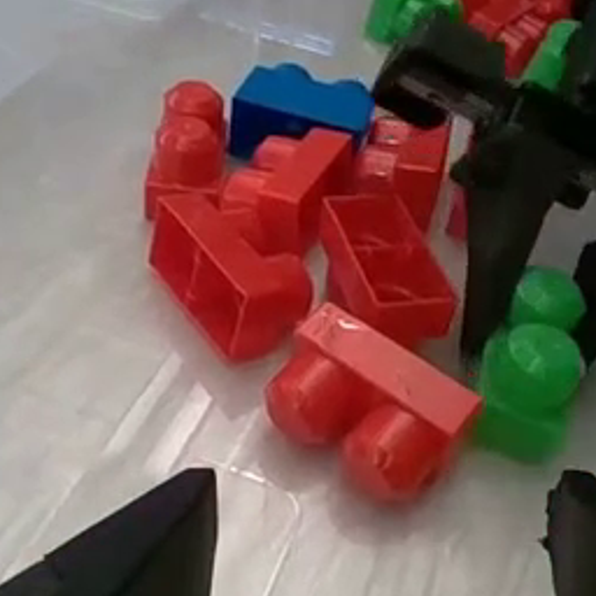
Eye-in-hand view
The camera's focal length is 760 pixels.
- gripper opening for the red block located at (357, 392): 1.4 inches
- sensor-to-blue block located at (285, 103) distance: 13.8 inches
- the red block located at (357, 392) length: 2.4 inches
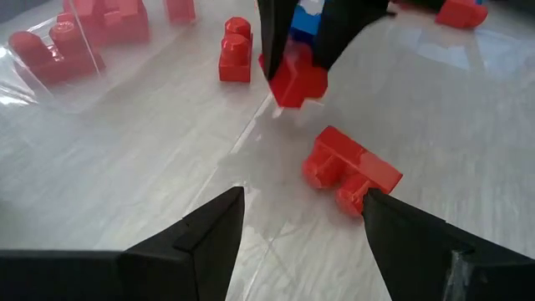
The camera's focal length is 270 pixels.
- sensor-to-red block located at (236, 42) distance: 10.1 inches
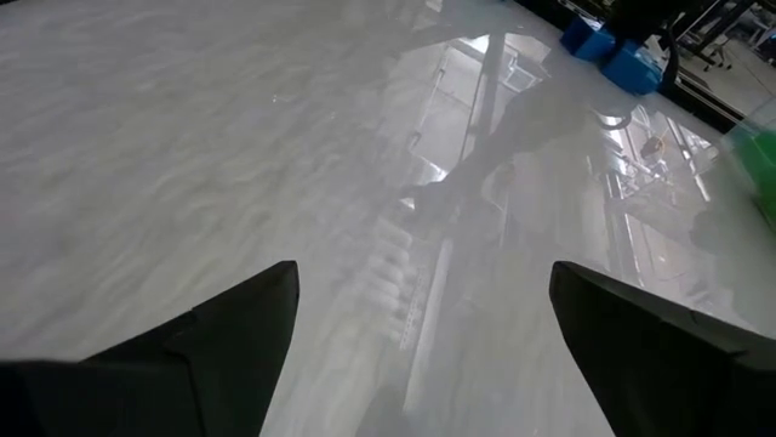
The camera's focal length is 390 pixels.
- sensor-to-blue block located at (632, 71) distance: 16.9 inches
